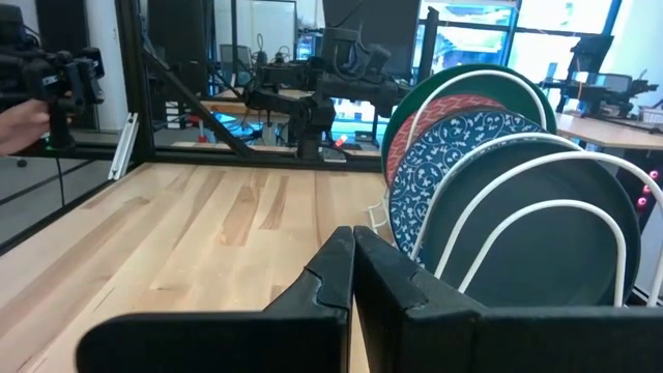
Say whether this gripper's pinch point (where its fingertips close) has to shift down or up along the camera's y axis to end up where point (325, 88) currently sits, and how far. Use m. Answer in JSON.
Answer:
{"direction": "up", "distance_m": 0.206}

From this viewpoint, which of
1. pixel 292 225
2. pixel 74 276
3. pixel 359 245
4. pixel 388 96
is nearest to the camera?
pixel 359 245

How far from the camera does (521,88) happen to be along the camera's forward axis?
0.448 metres

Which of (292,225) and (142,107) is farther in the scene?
(142,107)

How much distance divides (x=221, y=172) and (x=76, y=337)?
1.480 ft

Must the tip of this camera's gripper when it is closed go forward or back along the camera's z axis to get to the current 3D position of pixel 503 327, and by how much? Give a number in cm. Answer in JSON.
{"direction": "back", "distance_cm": 7.5}

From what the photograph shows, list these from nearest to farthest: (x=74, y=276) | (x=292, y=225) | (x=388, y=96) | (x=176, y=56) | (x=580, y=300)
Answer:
(x=580, y=300) < (x=74, y=276) < (x=292, y=225) < (x=388, y=96) < (x=176, y=56)

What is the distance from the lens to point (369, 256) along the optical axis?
8.1 centimetres

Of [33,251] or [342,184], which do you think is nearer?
[33,251]

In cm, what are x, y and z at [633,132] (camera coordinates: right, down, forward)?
(236.9, -39.8, 259.0)

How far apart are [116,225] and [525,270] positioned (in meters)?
0.508

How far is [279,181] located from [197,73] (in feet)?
8.309

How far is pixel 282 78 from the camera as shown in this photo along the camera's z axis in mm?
768

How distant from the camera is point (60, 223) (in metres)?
0.468

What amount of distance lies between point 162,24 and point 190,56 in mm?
327

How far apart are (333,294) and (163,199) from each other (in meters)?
0.573

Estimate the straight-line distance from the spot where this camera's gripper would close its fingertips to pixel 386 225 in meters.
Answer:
0.426

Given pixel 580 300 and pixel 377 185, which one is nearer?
pixel 580 300

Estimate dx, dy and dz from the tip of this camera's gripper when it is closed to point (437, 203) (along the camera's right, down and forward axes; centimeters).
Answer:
(9.2, 0.1, 20.9)

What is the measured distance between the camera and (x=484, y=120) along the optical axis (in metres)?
0.367

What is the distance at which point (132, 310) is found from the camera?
32.1cm

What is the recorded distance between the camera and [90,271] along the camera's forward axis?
370mm

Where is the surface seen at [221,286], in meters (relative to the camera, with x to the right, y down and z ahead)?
(-0.118, 0.112, 0.363)

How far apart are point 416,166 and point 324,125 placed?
0.392 metres

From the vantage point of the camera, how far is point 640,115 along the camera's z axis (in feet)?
9.518

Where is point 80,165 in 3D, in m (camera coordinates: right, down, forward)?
(-0.533, -0.038, 0.711)

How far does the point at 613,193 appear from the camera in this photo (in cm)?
29.9
